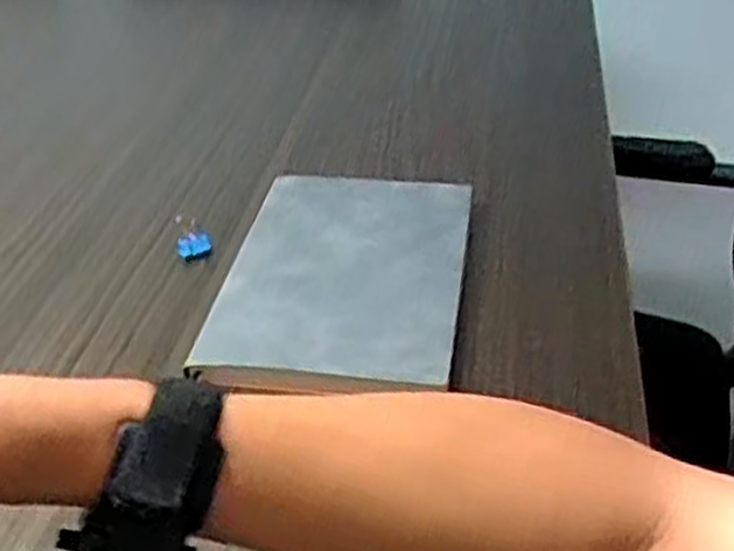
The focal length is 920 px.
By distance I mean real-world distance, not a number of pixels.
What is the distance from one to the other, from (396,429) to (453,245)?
291 mm

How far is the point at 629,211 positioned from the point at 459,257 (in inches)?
20.66

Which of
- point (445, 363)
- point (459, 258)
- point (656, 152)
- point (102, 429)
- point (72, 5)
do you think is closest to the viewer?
point (102, 429)

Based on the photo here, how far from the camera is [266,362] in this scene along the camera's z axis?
506 millimetres

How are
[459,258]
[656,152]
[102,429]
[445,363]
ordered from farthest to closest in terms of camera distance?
1. [656,152]
2. [459,258]
3. [445,363]
4. [102,429]

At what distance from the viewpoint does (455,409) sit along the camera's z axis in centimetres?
34.4

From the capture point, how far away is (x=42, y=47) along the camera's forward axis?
5.224ft

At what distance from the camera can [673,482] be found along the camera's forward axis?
34.0 cm

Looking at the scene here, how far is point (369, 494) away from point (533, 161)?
0.797 m

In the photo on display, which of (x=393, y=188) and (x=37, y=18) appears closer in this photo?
(x=393, y=188)

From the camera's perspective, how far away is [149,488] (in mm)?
287

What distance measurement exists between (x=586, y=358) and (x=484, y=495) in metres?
0.266

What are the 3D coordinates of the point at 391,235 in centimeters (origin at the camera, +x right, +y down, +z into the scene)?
(1.6, -2.6, 59.4)

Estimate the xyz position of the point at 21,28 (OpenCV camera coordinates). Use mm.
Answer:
(-582, -417, 1575)

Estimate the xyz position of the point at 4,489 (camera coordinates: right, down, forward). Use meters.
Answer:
(-0.115, 0.068, 0.295)

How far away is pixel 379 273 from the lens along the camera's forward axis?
1.872 ft

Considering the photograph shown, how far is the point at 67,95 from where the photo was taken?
1.694 metres

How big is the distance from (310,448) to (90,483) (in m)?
0.073

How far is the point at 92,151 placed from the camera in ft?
5.765

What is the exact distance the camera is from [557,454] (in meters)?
0.335

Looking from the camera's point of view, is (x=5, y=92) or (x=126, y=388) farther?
(x=5, y=92)

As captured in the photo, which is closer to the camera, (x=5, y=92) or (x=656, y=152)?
(x=656, y=152)
